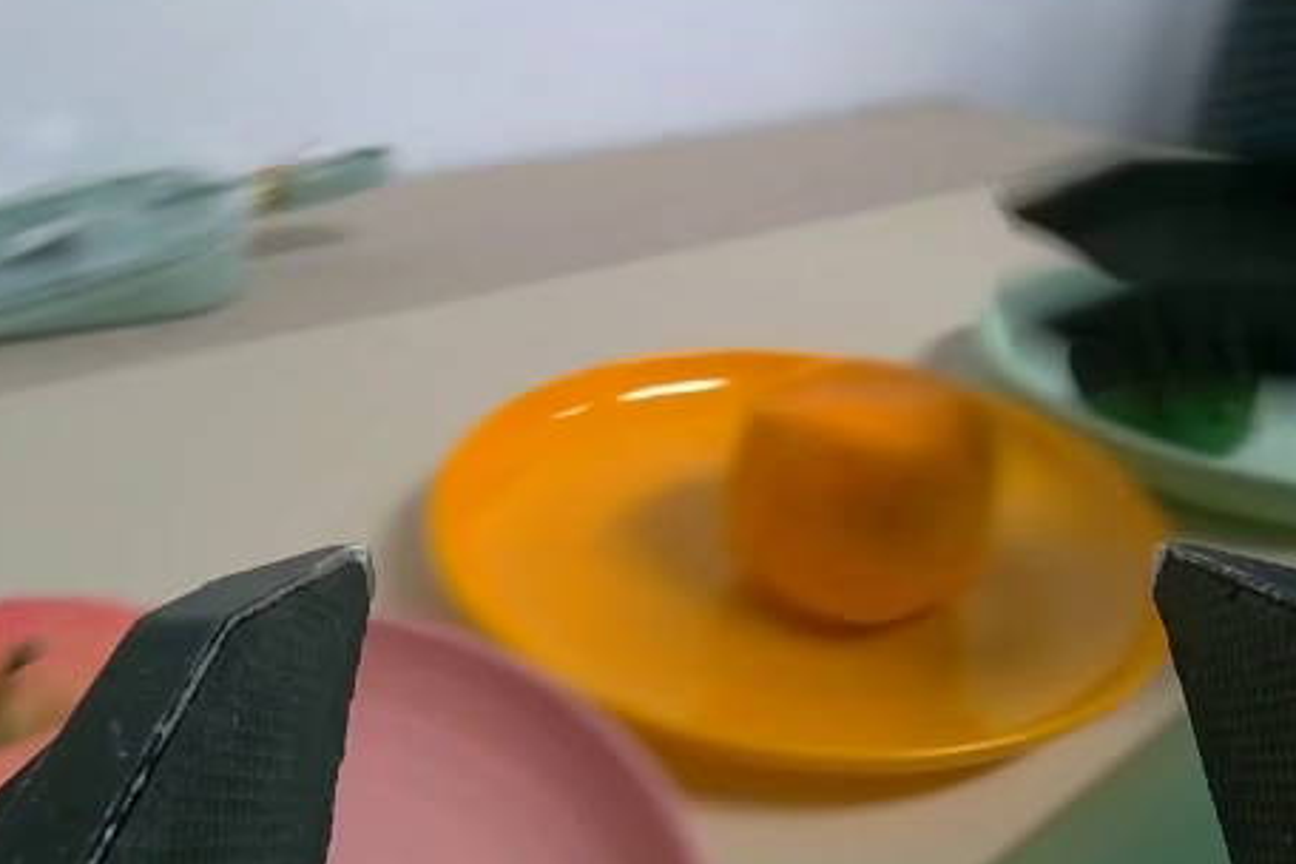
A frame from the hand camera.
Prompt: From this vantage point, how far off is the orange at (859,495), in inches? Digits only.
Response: 10.3

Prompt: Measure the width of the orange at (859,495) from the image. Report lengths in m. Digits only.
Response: 0.066

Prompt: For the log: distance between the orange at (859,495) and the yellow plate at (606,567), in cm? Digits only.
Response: 7.6

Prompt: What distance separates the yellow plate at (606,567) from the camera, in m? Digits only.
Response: 0.303

